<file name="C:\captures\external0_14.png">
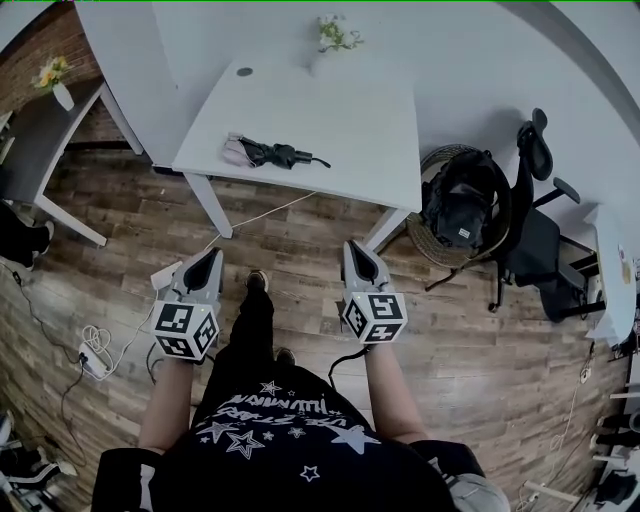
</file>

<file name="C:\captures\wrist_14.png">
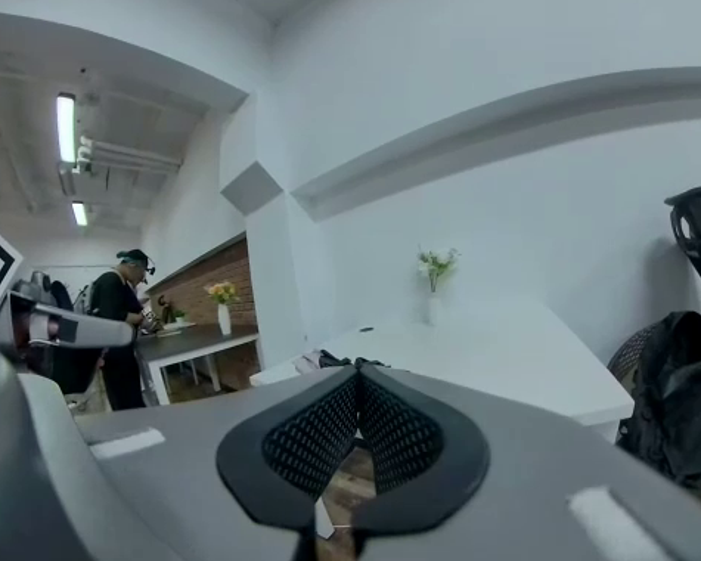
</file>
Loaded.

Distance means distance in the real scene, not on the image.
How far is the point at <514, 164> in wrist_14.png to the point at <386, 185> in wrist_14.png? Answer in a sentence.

The direct distance between the point at <514, 164> in wrist_14.png and the point at <386, 185> in wrist_14.png works out to 53.0 cm.

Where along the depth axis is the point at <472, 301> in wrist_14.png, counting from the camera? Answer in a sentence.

The point at <472, 301> in wrist_14.png has a depth from the camera of 78.5 cm.

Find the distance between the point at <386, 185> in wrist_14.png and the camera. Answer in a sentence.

The scene depth at the point at <386, 185> in wrist_14.png is 93.3 cm.

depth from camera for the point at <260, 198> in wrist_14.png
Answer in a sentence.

The point at <260, 198> in wrist_14.png is at a depth of 113.6 cm.

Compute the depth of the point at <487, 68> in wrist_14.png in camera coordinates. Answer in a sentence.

Measured from the camera, the point at <487, 68> in wrist_14.png is 49.4 cm away.

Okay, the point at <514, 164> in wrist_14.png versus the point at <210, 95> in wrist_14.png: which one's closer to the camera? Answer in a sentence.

When the point at <514, 164> in wrist_14.png and the point at <210, 95> in wrist_14.png are compared by distance to the camera, the closer is the point at <514, 164> in wrist_14.png.

